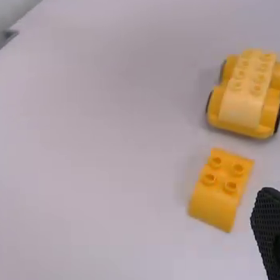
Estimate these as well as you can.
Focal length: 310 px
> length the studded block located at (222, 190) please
About 0.057 m, I think.
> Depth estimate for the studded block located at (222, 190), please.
Looks like 0.224 m.
